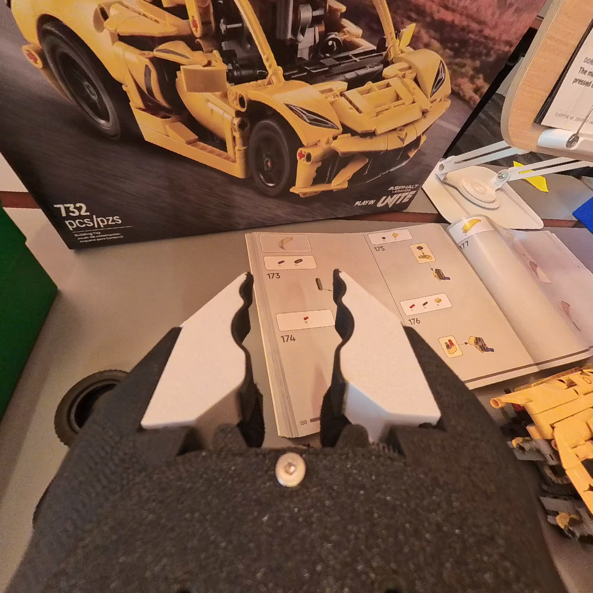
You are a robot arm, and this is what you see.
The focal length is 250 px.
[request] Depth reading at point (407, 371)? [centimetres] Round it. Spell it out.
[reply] eight centimetres
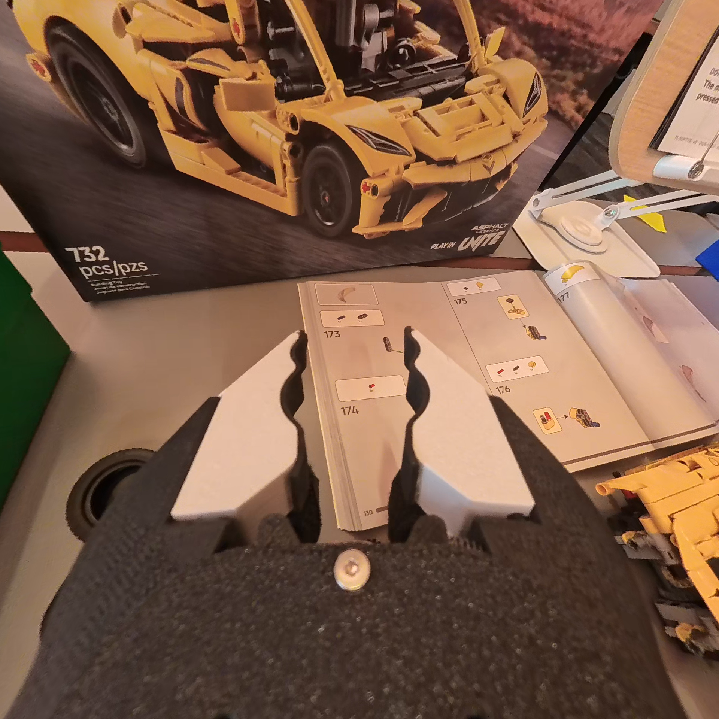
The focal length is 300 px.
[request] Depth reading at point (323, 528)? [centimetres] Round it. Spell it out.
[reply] seventeen centimetres
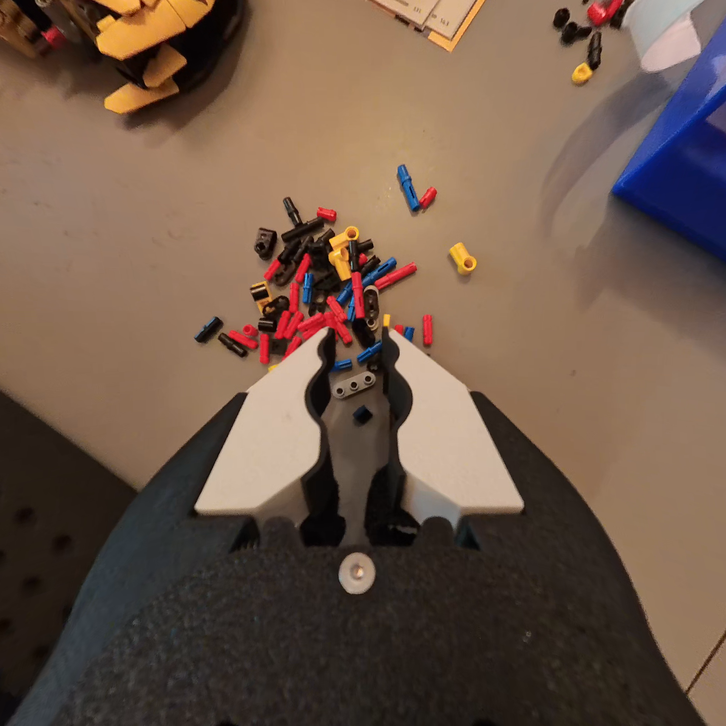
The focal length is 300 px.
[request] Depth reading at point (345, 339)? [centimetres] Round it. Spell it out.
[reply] sixteen centimetres
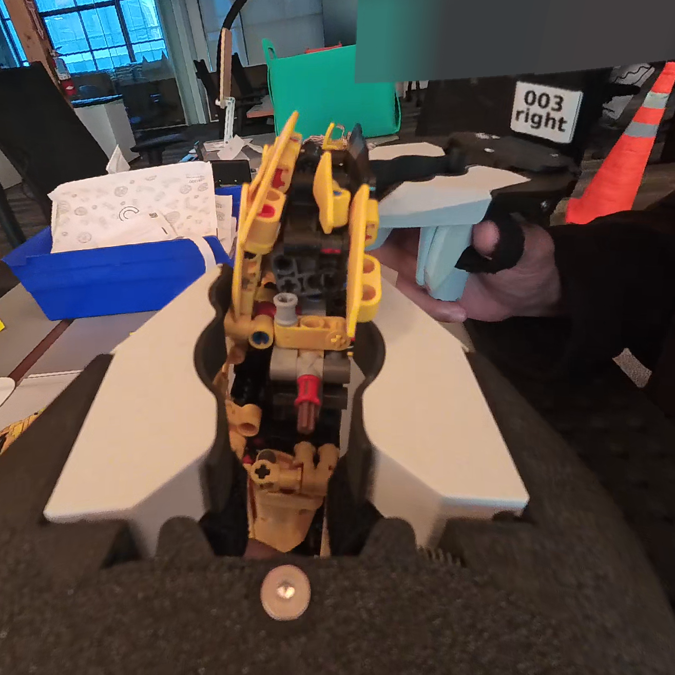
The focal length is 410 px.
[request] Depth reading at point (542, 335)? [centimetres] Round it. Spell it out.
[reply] forty centimetres
